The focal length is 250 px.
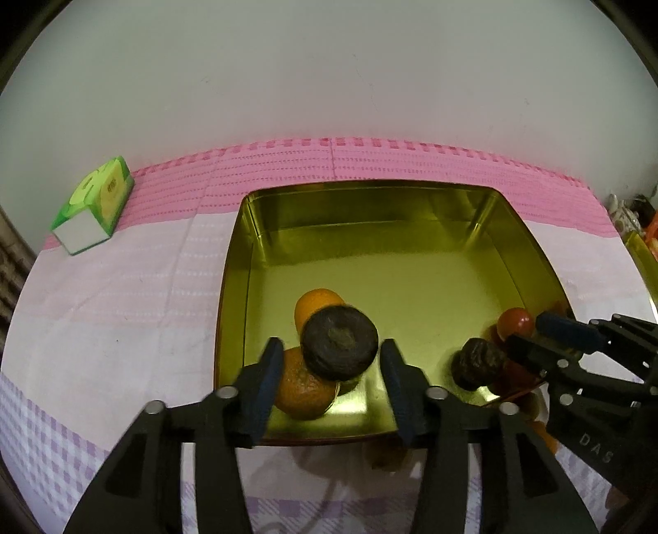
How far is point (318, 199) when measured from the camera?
0.661 ft

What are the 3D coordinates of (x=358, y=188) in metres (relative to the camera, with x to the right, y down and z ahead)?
(0.025, -0.073, 0.196)

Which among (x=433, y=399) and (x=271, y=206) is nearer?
(x=433, y=399)

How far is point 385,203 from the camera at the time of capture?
212 mm

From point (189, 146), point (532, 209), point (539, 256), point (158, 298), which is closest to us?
point (539, 256)

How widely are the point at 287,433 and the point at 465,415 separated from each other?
109 mm

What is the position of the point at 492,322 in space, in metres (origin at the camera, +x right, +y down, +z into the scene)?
(0.133, 0.036, 0.172)

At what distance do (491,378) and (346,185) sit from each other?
177mm

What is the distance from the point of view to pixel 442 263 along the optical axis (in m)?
0.20

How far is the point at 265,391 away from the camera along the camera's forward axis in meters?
0.08

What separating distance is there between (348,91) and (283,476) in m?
0.41

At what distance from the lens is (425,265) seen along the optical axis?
204 mm

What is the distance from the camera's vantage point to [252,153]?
31.3 cm

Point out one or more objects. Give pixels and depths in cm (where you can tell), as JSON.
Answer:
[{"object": "green tissue box", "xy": [97, 206]}, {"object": "gold metal tray", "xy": [510, 230], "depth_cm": 18.6}, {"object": "dark round fruit", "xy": [339, 343], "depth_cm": 11.0}]

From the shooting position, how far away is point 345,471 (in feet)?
0.39

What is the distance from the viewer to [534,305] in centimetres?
16.4

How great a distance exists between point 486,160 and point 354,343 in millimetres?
382
